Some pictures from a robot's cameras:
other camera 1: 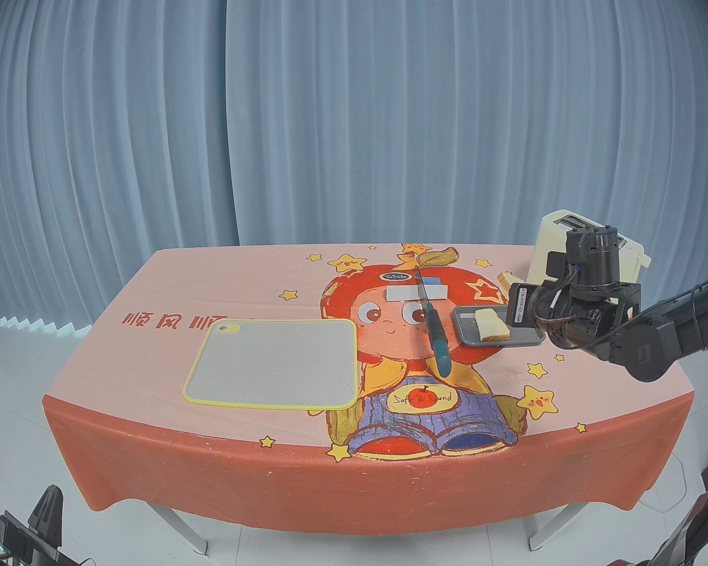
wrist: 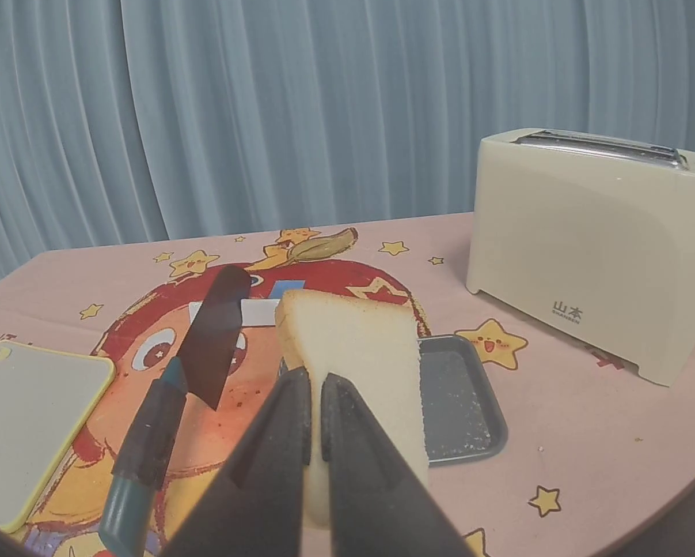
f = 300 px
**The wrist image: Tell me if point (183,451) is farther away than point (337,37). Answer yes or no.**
No

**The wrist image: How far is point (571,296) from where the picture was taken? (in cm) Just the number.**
22.2

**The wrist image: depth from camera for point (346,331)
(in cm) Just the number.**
11.0

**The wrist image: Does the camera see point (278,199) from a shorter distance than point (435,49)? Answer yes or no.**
No

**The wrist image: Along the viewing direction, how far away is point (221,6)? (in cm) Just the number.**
62.1

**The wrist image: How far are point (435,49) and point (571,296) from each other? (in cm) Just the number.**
86.4

